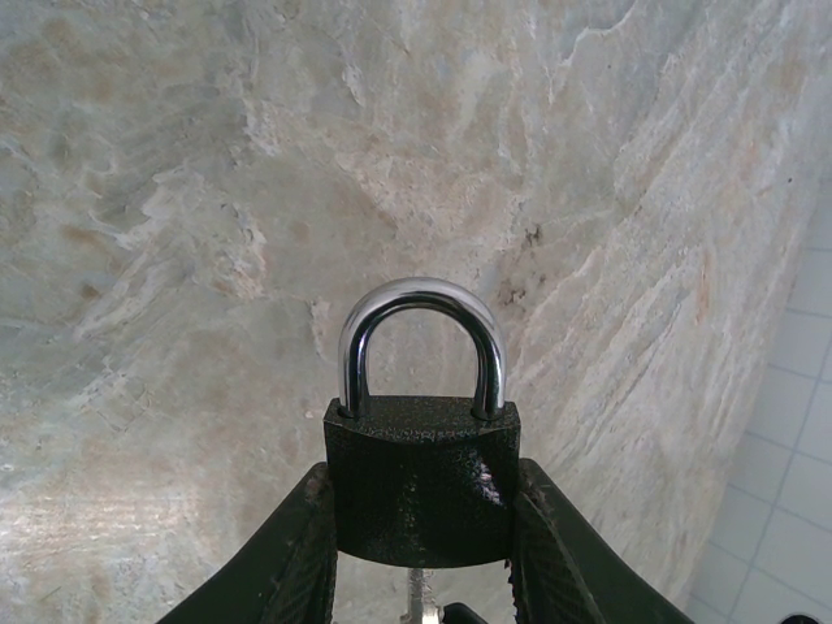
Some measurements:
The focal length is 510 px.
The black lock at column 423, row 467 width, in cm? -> 3.4 cm
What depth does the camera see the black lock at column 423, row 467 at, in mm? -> 86 mm
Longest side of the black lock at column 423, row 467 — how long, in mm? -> 51 mm
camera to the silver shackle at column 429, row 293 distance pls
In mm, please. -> 89 mm
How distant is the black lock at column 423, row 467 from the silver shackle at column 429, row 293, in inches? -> 1.2 in
